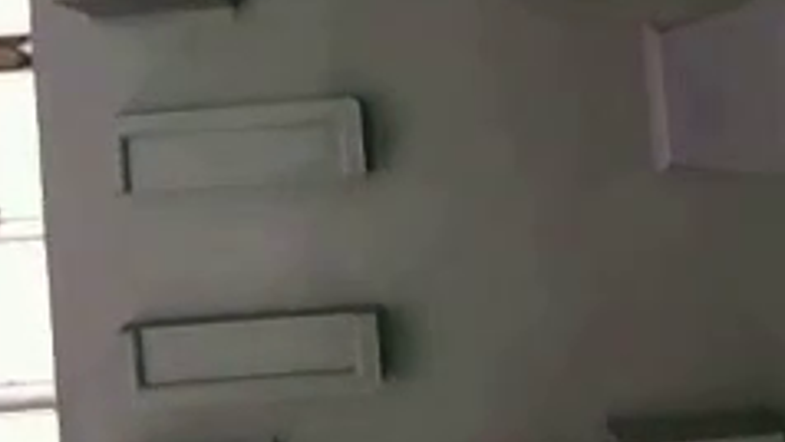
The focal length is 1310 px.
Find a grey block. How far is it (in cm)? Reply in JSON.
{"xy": [295, 140], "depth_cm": 29.2}
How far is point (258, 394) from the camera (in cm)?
28.8
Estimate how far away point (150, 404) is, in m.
0.29
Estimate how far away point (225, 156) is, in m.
0.29
